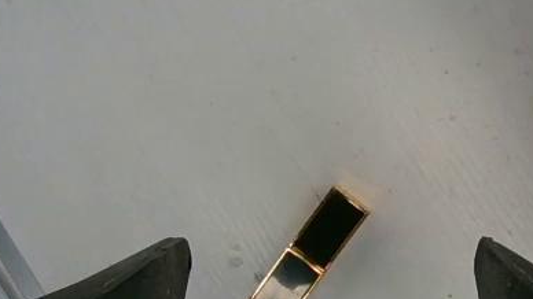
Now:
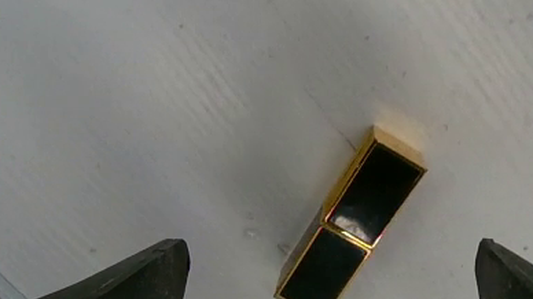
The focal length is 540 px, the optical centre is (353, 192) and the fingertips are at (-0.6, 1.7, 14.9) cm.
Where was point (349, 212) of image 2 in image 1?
[309, 240]
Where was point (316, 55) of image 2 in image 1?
[301, 132]
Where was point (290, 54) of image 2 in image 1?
[283, 129]
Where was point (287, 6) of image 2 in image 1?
[285, 98]
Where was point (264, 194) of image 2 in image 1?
[249, 230]
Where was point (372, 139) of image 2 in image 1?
[333, 189]
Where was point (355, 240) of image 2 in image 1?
[311, 263]
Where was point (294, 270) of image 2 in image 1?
[262, 285]
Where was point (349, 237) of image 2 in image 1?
[307, 260]
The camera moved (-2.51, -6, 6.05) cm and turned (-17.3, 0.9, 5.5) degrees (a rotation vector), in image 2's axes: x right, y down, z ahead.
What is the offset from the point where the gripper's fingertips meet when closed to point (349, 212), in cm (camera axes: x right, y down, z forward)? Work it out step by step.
Same point in image 1: (309, 240)
Lens distortion: small
Without the rotation = (309, 240) rotated by (17.3, -0.9, -5.5) degrees = (296, 80)
Disparity in y = 80 - 212 = -132 px
Pixels from centre = 80 - 192 = -112 px
Depth = (focal length * move down - pixels from centre * move ahead) / disparity = (540 * (-6) - (-112) * 6.05) / (-132) = (-3240 - (-677.6)) / (-132) = -2562.4 / (-132) = 19.4 cm
Right of the camera = (x - centre x) * depth / focal length = (349 - 353) * 19.4 / 540 = -0.1 cm
Down from the camera = (y - centre y) * depth / focal length = (212 - 192) * 19.4 / 540 = 0.7 cm
Offset = (right, down, depth) - fingertips = (-0.1, 0.7, 19.4) - (-0.6, 1.7, 14.9) = (0.5, -1.0, 4.5) cm
Between the fingers? no
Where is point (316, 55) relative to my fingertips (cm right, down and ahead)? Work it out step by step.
Same point in image 1: (301, 132)
Lens distortion: small
Without the rotation = (301, 132) rotated by (17.3, -0.9, -5.5) degrees = (273, -38)
Disparity in y = -38 - 55 = -93 px
Pixels from centre = -38 - 192 = -230 px
Depth = (focal length * move down - pixels from centre * move ahead) / disparity = (540 * (-6) - (-230) * 6.05) / (-93) = (-3240 - (-1391.5)) / (-93) = -1848.5 / (-93) = 19.9 cm
Right of the camera = (x - centre x) * depth / focal length = (316 - 353) * 19.9 / 540 = -1.4 cm
Down from the camera = (y - centre y) * depth / focal length = (55 - 192) * 19.9 / 540 = -5.0 cm
Offset = (right, down, depth) - fingertips = (-1.4, -5.0, 19.9) - (-0.6, 1.7, 14.9) = (-0.8, -6.7, 5.0) cm
Between the fingers? no
